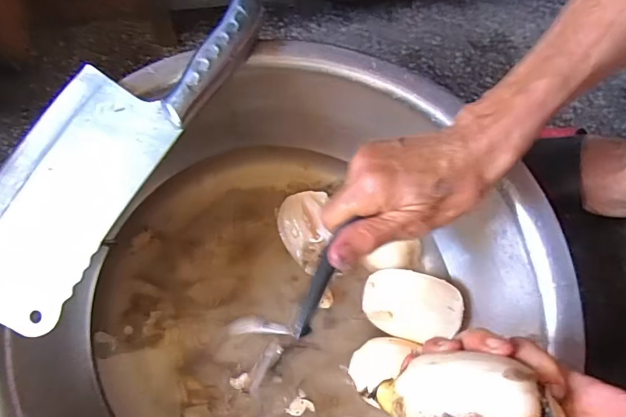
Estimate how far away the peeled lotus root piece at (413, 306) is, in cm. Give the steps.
Endpoints: (362, 292), (464, 318)
Real size: about 9.7 cm
Apparent size = sqrt((464 - 362)^2 + (318 - 292)^2) = 105 px
Focal length: about 420 px
Distance from the camera = focal length * real size / apparent size = 420 * 9.7 / 105 = 38.8 cm
